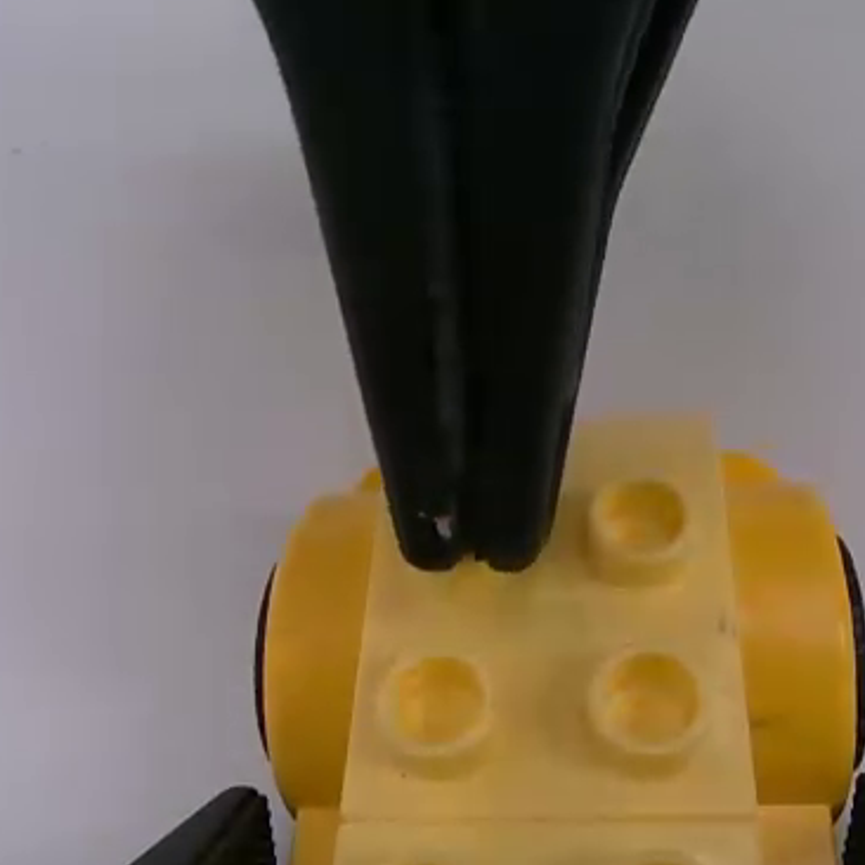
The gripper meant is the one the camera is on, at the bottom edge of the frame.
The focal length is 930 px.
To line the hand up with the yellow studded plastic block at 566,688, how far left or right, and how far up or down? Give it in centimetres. 0.1 cm to the right / 2.8 cm up
